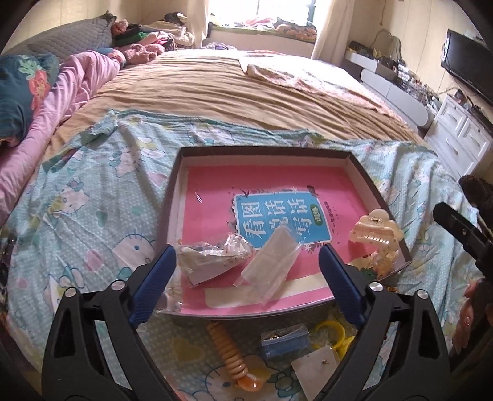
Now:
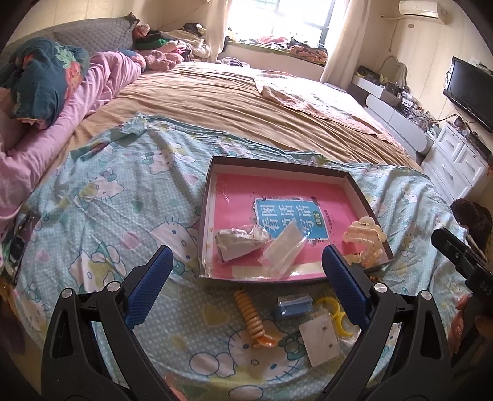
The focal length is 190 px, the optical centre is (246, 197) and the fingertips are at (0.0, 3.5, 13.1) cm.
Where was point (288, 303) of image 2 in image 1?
[274, 340]
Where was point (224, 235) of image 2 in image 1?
[187, 254]
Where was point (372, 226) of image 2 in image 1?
[387, 223]
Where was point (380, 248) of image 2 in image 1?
[396, 249]
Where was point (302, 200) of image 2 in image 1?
[295, 192]
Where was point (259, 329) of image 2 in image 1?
[241, 369]
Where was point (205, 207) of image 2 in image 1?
[168, 215]
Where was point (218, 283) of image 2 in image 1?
[184, 318]
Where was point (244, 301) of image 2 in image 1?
[220, 336]
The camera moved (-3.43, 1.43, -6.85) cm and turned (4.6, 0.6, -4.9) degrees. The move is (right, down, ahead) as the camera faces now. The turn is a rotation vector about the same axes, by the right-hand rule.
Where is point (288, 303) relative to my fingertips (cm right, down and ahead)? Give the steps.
Same point in image 1: (274, 340)
Lens distortion: too large to triangulate
Depth ≈ 18.3 cm
Right of the camera ≈ 4.6 cm
Down from the camera ≈ 11.7 cm
From the fingertips = (right, down, depth) − fingertips = (4.6, 11.7, 18.3) − (0.0, 3.5, 13.1) = (4.6, 8.2, 5.2) cm
If I closed now, would that point be between the fingertips? no
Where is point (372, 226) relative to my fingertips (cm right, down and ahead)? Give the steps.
Same point in image 1: (387, 223)
Lens distortion: significant, but it mostly cancels in the depth
Without the rotation = (387, 223) rotated by (-4.6, -0.6, 4.9) degrees = (383, 251)
Shift in y = 251 − 226 = 25 px
Pixels from centre = 251 − 197 = 54 px
Depth = (focal length × move down − pixels from centre × move ahead) ÷ shift = (190 × 1.43 − 54 × (-6.85)) ÷ 25 = (271.7 − (-369.9)) ÷ 25 = 641.6 ÷ 25 = 25.7 cm
Right of the camera ≈ 20.6 cm
Down from the camera ≈ 4.8 cm
From the fingertips = (right, down, depth) − fingertips = (20.6, 4.8, 25.7) − (0.0, 3.5, 13.1) = (20.6, 1.3, 12.6) cm
If I closed now, would that point be between the fingertips? no
